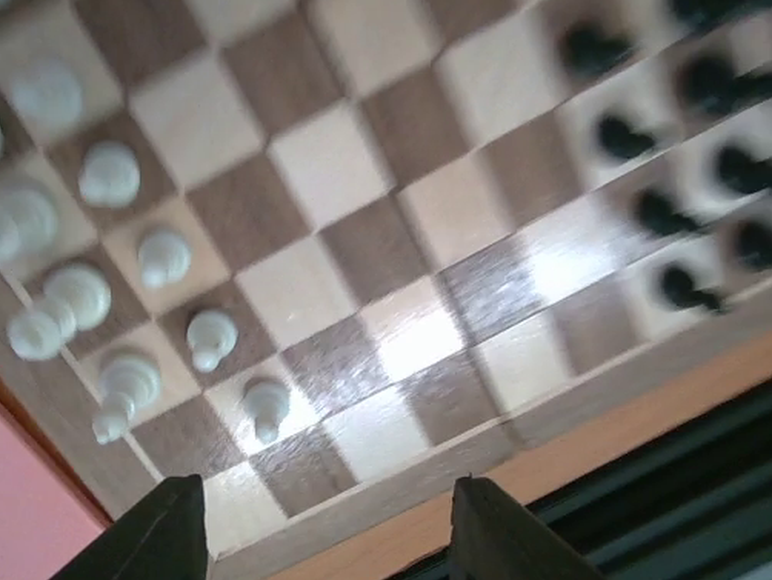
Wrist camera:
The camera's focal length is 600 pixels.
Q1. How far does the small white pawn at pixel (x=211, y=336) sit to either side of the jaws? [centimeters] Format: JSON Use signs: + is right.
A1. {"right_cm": -3.8}

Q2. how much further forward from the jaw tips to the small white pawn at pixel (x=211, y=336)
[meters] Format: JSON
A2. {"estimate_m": 0.097}

